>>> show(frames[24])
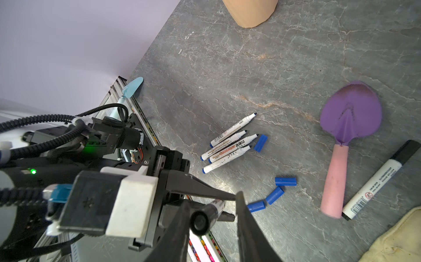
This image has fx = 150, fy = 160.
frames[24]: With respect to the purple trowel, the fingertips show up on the left side of the frame.
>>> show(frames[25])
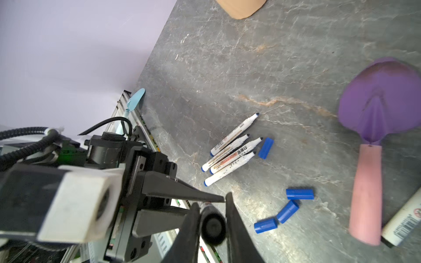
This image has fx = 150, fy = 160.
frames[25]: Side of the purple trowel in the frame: right.
